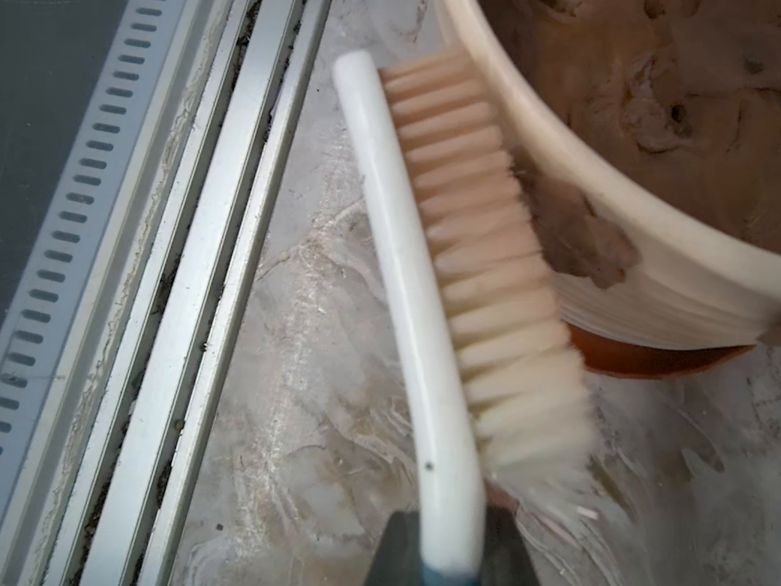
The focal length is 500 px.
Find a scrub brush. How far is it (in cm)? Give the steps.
Pixel: (500, 410)
Opposite edges: (404, 378), (578, 354)
Apparent size = sqrt((578 - 404)**2 + (378 - 354)**2) = 176 px
Actual size ~ 3.0 cm
Distance = focal length * actual size / apparent size = 500 * 3.0 / 176 = 8.5 cm
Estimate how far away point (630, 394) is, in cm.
25.8
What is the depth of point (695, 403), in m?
0.255
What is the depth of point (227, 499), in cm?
25.6
